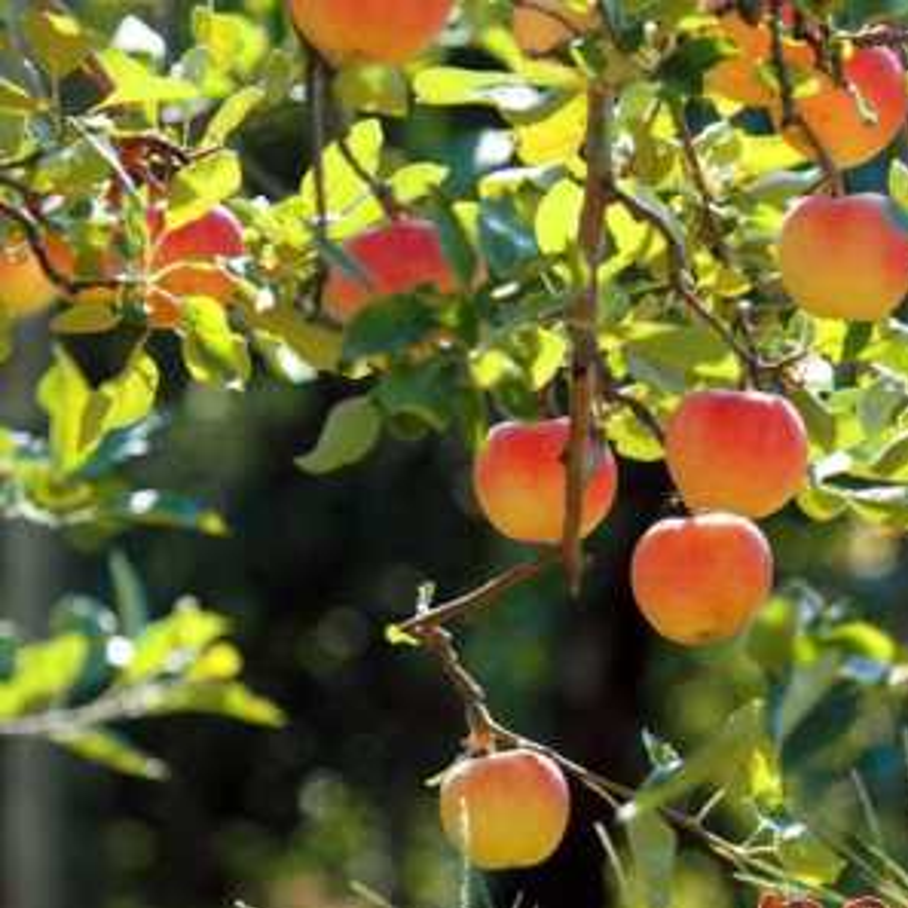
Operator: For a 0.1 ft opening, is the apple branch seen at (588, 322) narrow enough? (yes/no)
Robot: yes
